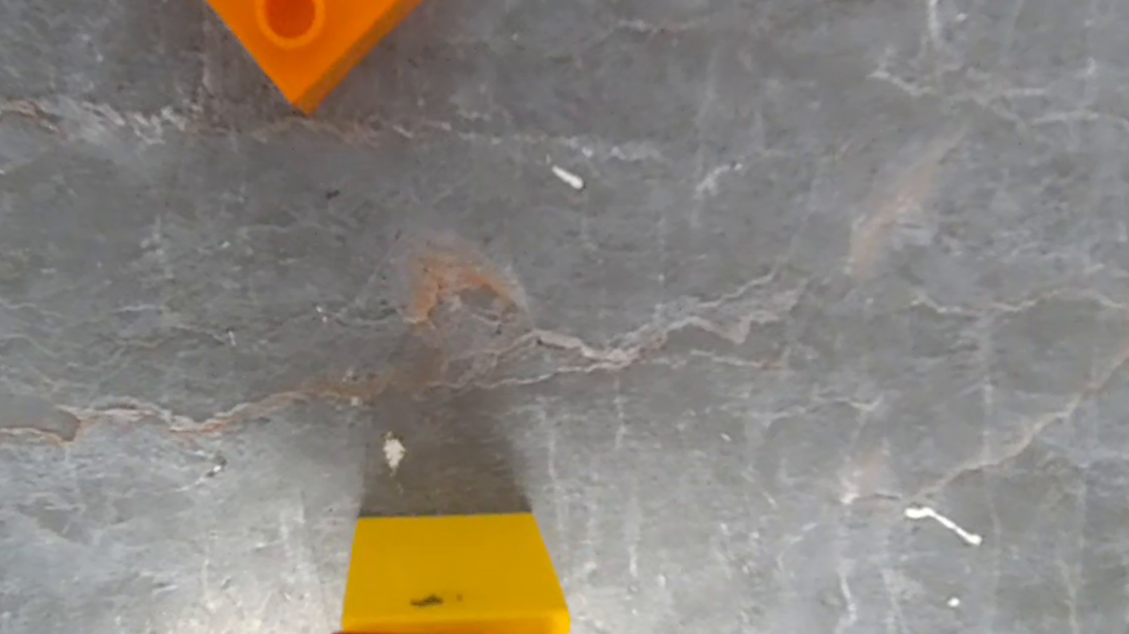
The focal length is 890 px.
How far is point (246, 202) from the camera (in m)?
0.146
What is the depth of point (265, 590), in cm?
15.8
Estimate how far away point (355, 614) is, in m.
0.122
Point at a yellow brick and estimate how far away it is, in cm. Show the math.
Pixel: (443, 573)
Edges: (349, 576), (556, 576)
Span in the image = 556 - 349 = 207 px
Physical span ≈ 3.1 cm
Depth = focal length · physical span / span in the image = 890 · 3.1 / 207 = 13.3 cm
